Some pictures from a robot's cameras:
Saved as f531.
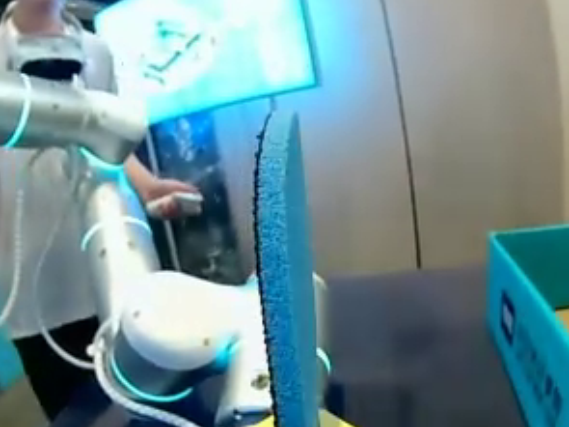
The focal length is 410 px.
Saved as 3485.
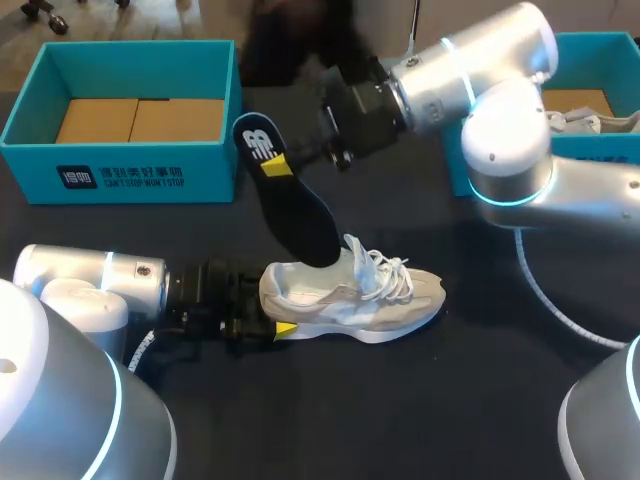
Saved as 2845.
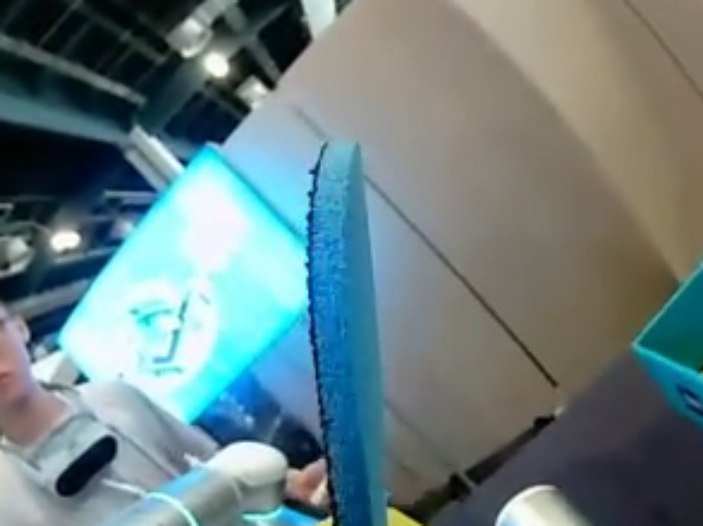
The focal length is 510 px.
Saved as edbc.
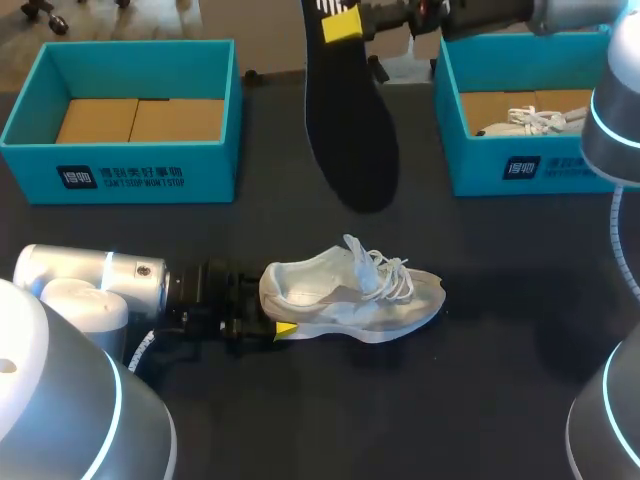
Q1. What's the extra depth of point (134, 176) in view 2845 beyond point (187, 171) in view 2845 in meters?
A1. 4.88 metres

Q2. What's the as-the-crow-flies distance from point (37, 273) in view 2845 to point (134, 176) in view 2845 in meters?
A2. 1.94 metres

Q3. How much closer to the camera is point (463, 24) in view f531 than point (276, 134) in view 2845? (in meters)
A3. 0.53 metres

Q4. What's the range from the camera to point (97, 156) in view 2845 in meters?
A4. 6.33 metres

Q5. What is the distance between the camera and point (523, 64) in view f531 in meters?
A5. 1.26 metres

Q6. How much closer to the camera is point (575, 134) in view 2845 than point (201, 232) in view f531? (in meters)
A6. 0.71 metres

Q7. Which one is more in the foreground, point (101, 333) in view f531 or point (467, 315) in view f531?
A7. point (101, 333) in view f531

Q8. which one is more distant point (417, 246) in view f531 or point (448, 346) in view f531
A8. point (417, 246) in view f531

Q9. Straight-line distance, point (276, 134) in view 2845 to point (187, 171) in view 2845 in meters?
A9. 0.42 metres

